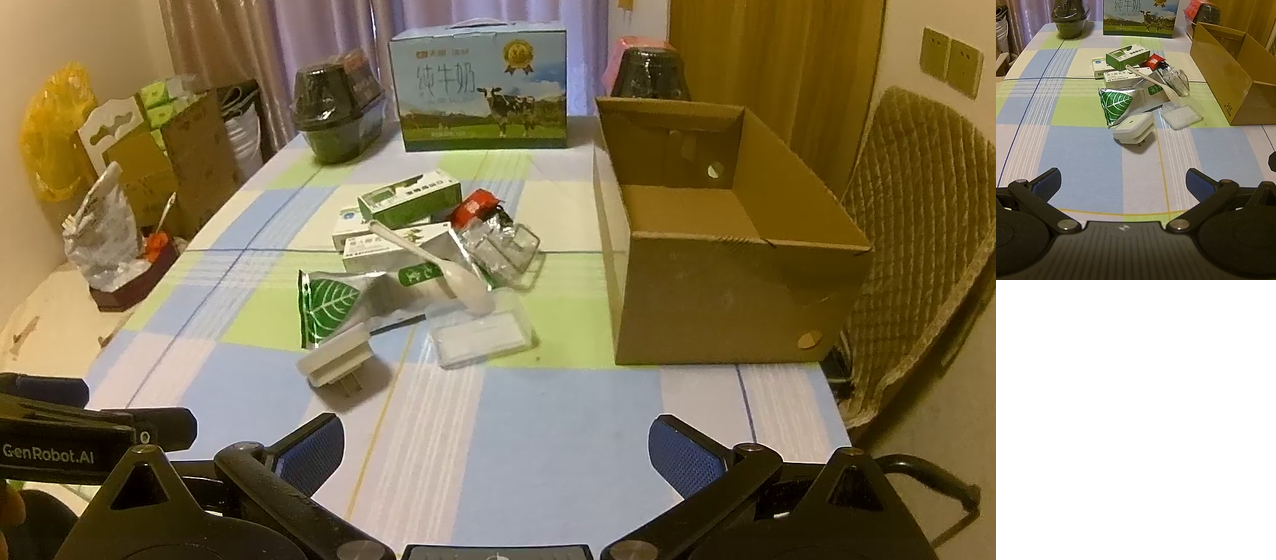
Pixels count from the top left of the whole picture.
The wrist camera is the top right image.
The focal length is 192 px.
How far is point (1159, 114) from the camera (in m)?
0.420
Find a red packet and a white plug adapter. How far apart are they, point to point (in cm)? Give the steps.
Red packet: pixel (1154, 61), depth ≈ 52.4 cm
White plug adapter: pixel (1133, 131), depth ≈ 31.4 cm
Gap in the image plane ≈ 20.3 cm
Depth gap = 52.4 − 31.4 = 21.0 cm
Total distance = √(gap in the image plane² + depth gap²) = √(20.3² + 21.0²) = 29.2 cm
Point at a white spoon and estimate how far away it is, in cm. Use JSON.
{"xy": [1150, 80], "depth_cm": 42.2}
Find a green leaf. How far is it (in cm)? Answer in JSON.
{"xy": [1117, 105], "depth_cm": 38.7}
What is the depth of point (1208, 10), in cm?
57.0
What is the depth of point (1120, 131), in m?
0.333
